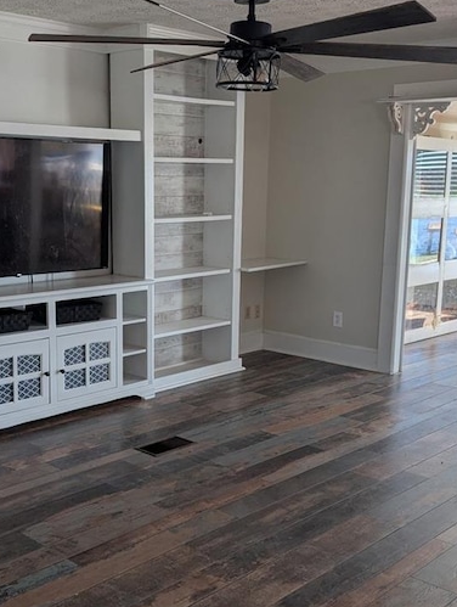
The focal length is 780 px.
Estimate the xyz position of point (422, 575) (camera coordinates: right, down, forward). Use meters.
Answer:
(0.73, 1.03, 2.94)

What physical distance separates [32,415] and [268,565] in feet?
6.74

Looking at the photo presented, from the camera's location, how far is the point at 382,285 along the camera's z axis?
6038mm

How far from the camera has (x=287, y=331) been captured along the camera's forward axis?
6.72m

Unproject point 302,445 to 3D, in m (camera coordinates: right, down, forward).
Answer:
(0.41, 0.80, 4.37)

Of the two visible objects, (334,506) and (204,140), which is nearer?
(334,506)

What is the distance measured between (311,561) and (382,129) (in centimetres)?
378

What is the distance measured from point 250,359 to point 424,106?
2343 millimetres

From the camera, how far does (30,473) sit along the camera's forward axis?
386 centimetres

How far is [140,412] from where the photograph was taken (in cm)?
492

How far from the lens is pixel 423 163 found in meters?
7.33

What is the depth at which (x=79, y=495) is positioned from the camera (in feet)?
11.8

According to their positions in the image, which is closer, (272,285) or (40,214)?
(40,214)

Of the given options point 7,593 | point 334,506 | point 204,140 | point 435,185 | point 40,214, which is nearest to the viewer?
point 7,593

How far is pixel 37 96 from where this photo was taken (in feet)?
16.1

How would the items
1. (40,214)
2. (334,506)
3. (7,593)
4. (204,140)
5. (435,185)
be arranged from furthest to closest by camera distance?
(435,185) > (204,140) > (40,214) > (334,506) > (7,593)

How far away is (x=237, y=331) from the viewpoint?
601 centimetres

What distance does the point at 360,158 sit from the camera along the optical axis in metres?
6.08

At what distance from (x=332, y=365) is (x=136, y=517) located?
3.19 m

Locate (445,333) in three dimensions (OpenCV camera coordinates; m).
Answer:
(2.16, 0.31, 7.86)

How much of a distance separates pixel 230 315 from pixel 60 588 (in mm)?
3325

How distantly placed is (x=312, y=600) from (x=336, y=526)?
24.7 inches

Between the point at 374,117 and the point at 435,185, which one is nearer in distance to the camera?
the point at 374,117
